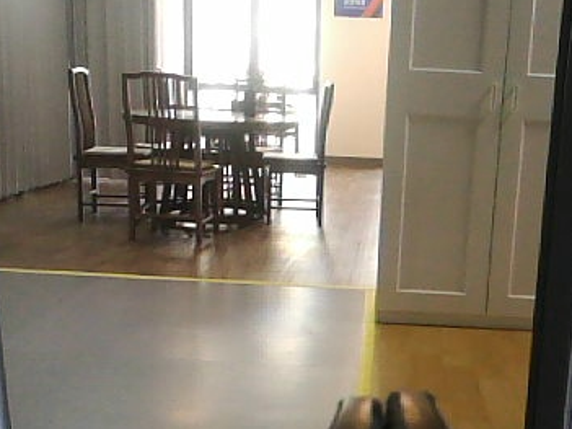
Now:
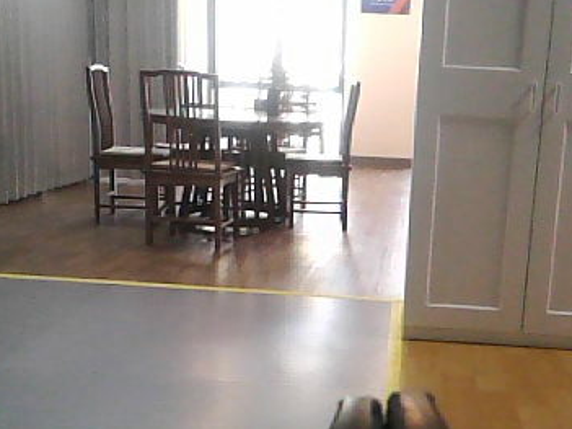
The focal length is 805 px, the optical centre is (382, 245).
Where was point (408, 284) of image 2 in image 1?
[380, 273]
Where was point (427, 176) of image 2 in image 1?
[397, 173]
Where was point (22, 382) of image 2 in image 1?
[20, 364]
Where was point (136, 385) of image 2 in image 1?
[127, 365]
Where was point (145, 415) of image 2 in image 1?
[138, 390]
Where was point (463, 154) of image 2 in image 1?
[430, 150]
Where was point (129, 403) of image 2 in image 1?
[122, 381]
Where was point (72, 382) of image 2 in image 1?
[68, 363]
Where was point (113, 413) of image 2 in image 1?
[108, 389]
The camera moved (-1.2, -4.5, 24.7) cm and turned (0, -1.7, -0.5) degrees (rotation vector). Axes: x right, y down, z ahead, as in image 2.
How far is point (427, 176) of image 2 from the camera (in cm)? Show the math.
Match in image 1: (397, 173)
Lens distortion: small
Without the rotation = (397, 173) rotated by (0, 1.7, 0.5) degrees = (422, 173)
Parallax in x = 422 − 427 = -5 px, too small to triangulate
Depth ≈ 331.7 cm
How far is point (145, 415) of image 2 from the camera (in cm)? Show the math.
Match in image 1: (138, 390)
Lens distortion: small
Without the rotation = (138, 390) rotated by (0, 1.7, 0.5) degrees = (163, 387)
Parallax in y = 387 − 415 = -28 px
Pixels from centre = 387 − 245 = 142 px
Depth = (focal length × move down − pixels from centre × move ahead) ÷ parallax = (805 × (-4.5) − 142 × 24.7) ÷ (-28) = (-3622.5 − 3507.4) ÷ (-28) = -7129.9 ÷ (-28) = 254.6 cm
